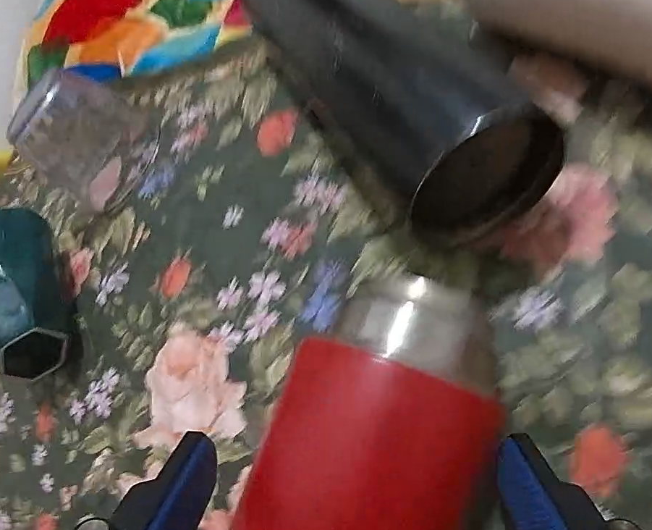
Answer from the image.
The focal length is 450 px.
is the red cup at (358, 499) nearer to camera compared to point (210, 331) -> yes
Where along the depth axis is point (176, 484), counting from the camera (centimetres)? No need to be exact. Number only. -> 8
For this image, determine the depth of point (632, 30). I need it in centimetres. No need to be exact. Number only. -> 12
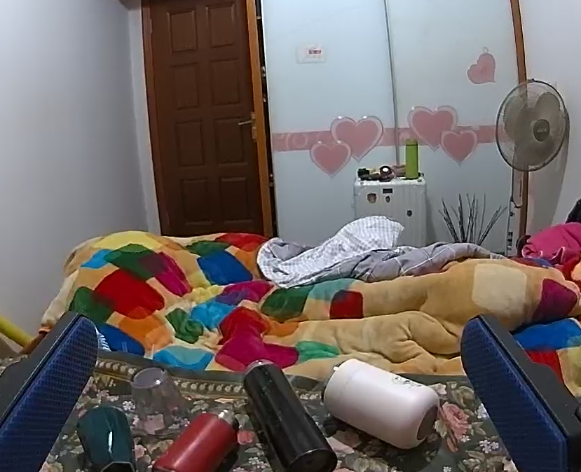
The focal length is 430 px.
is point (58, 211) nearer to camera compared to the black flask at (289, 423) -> no
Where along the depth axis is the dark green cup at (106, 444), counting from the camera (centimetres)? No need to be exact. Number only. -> 44
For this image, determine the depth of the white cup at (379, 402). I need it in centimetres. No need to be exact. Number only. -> 48
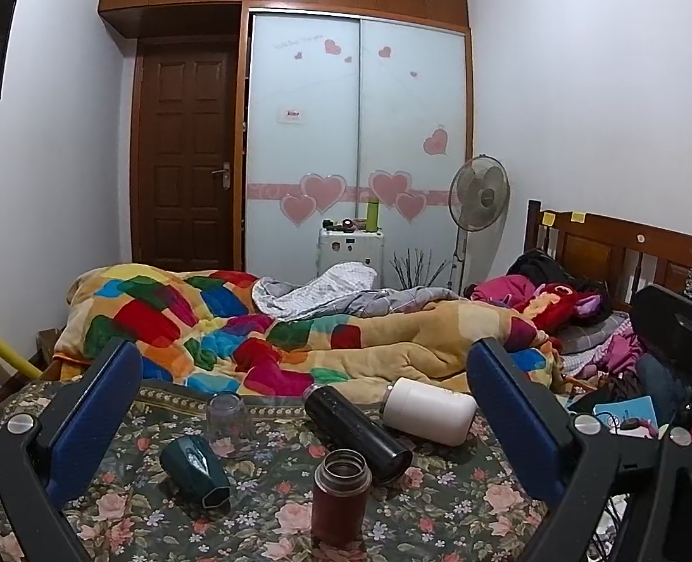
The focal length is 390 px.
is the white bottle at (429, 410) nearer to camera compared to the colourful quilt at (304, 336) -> yes
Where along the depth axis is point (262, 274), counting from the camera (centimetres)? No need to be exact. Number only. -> 240
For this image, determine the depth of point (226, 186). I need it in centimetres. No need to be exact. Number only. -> 275
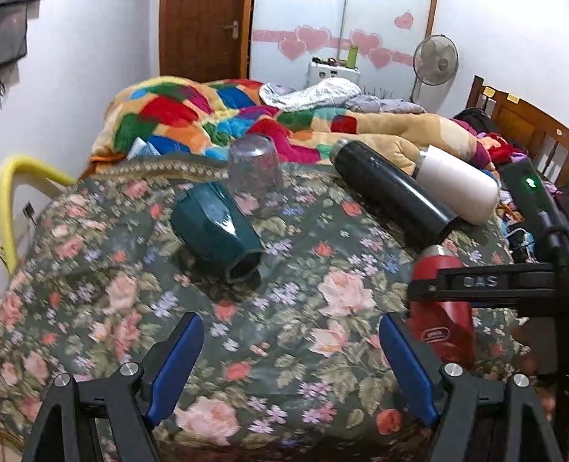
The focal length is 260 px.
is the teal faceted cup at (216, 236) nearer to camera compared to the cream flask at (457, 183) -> yes
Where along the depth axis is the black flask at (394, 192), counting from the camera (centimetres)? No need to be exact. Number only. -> 29
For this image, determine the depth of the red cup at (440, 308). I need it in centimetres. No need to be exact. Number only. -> 17
